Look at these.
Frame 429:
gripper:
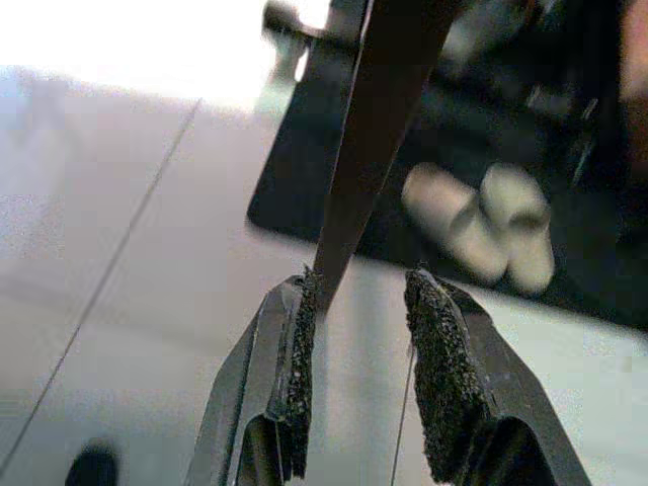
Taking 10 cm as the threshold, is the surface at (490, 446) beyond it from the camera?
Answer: no
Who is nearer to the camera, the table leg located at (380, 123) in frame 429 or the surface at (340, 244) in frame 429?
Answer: table leg located at (380, 123) in frame 429
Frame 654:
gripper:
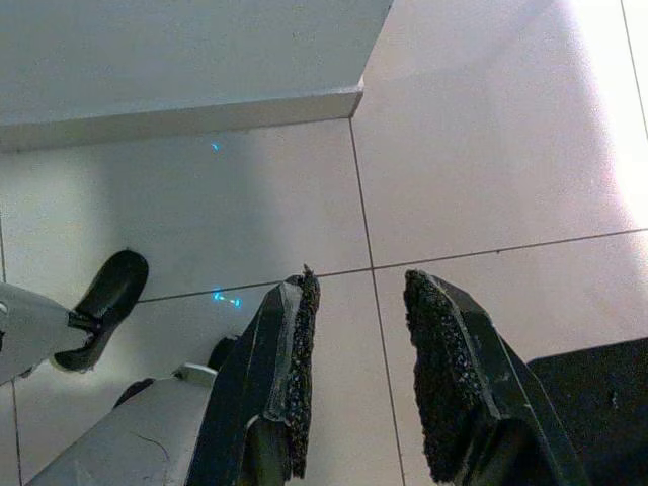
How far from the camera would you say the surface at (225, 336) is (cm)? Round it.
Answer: 66
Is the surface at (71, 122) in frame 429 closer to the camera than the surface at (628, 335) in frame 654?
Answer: no
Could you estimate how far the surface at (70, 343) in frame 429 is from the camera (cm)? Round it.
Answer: 71
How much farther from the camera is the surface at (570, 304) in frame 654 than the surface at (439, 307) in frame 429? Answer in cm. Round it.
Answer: 65
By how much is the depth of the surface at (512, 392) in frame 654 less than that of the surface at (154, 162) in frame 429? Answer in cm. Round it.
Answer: 80
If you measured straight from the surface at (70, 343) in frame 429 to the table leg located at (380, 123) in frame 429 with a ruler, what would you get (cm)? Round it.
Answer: 71
